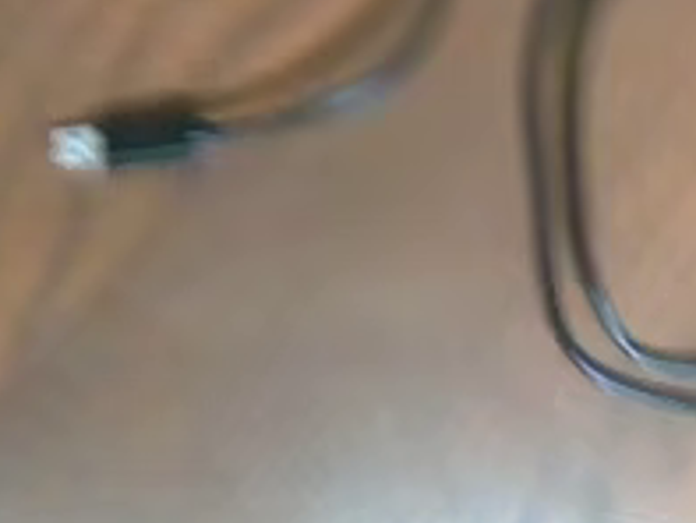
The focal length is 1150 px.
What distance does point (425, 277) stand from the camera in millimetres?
358

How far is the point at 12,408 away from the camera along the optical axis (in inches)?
13.28

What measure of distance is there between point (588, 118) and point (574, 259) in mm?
45

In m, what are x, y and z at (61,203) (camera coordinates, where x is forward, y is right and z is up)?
(0.336, -0.085, 0.017)

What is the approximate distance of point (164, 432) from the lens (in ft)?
1.14

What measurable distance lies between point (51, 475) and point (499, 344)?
0.469 feet

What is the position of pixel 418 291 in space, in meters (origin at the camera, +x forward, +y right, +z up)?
(0.358, 0.022, -0.009)

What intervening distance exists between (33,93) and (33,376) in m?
0.08

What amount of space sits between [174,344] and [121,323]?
0.056 feet

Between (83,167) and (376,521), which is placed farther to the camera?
(376,521)

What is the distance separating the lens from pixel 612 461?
0.37 m

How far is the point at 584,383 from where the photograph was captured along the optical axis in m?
0.37

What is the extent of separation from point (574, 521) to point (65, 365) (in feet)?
0.55

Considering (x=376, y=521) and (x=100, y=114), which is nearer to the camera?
(x=100, y=114)

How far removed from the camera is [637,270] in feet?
1.22

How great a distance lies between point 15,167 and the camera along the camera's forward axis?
33.4 cm

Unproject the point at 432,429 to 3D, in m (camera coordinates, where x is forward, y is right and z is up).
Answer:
(0.361, 0.026, -0.052)

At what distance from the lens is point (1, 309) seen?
0.34 meters

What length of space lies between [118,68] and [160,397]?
9.9 cm

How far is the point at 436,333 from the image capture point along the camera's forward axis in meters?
0.36
